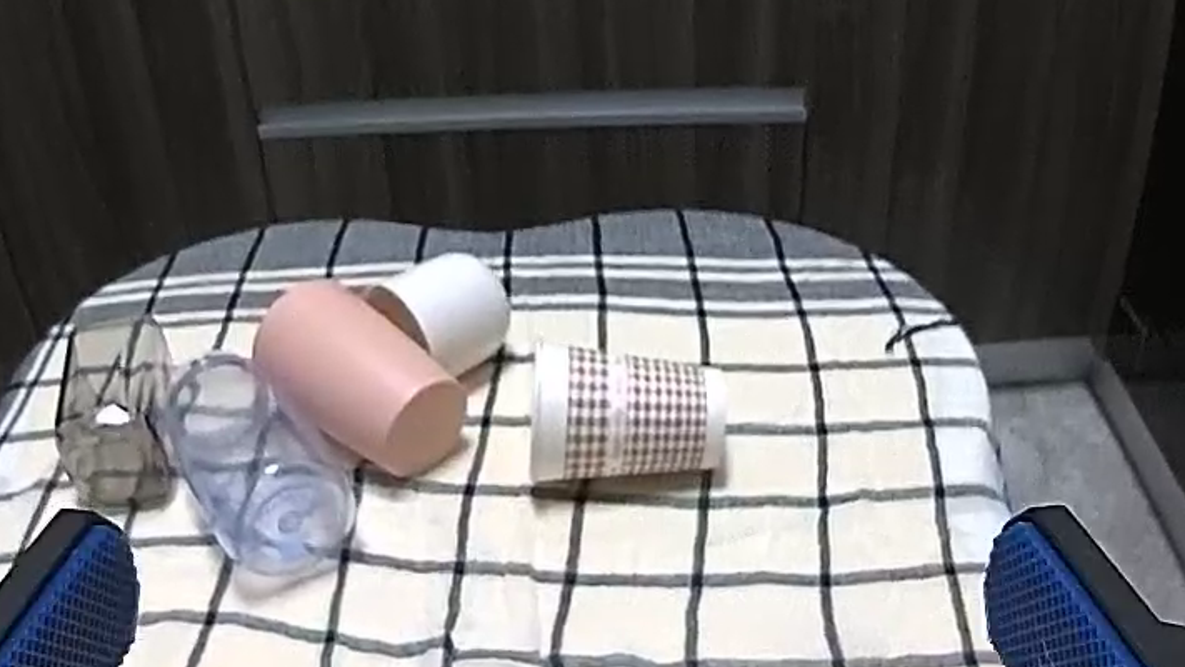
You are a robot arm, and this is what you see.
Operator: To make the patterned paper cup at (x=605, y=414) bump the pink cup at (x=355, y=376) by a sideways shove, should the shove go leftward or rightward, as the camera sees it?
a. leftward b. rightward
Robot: a. leftward
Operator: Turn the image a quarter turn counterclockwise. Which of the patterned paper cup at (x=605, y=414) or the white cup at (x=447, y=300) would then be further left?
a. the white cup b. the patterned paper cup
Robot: a. the white cup
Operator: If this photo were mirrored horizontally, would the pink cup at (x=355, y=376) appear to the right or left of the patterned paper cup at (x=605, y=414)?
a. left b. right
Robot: b. right
